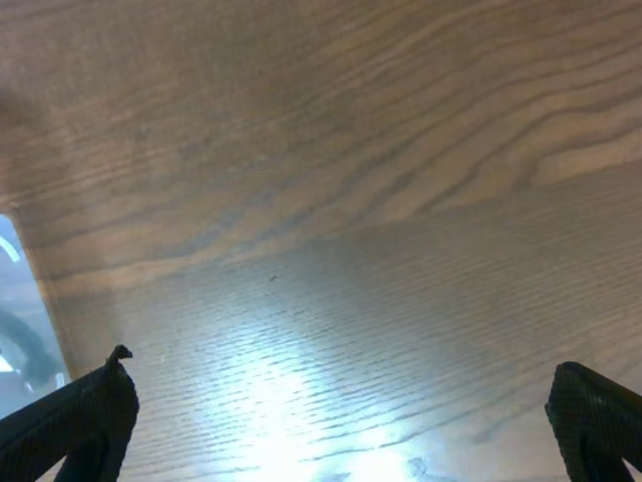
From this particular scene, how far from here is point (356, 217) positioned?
0.980 ft

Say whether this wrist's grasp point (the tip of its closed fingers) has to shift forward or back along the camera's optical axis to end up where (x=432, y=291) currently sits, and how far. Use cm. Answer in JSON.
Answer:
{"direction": "forward", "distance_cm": 20.8}

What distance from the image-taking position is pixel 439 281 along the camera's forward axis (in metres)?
0.301

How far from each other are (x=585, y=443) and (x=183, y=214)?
27.8cm

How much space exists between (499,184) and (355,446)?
0.220 meters

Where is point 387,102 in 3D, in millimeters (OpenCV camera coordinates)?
(44, -91, 284)

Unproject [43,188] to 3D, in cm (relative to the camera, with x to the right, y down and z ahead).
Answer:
(-19.7, -3.8, 31.4)

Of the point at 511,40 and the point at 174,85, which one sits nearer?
the point at 511,40

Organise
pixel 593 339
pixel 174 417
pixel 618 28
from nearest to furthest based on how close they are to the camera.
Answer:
pixel 618 28, pixel 593 339, pixel 174 417

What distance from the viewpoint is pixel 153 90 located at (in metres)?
0.296

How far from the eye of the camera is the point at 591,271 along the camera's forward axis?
0.291 meters

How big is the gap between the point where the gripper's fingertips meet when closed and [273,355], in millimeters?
235

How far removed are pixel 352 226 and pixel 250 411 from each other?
16.1cm

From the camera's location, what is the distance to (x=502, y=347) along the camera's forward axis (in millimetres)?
305

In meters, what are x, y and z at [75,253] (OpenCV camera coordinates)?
(-0.178, 0.009, 0.321)

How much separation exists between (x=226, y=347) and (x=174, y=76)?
0.632ft

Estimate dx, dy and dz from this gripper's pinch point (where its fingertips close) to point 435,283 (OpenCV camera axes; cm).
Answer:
(7.7, -0.5, 20.7)

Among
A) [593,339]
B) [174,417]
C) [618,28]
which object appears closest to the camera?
[618,28]

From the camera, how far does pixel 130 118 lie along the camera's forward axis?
30.0 centimetres

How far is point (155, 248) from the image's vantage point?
315 millimetres

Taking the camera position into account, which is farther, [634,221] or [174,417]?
[174,417]

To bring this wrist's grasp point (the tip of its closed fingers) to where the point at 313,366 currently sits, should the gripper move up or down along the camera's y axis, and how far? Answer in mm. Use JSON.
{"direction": "down", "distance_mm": 57}

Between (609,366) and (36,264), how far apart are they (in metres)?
0.422

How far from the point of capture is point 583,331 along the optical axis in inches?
11.74

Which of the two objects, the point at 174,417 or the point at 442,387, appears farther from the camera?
the point at 174,417

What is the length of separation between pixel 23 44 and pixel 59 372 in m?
0.237

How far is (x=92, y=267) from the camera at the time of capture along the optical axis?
12.66 inches
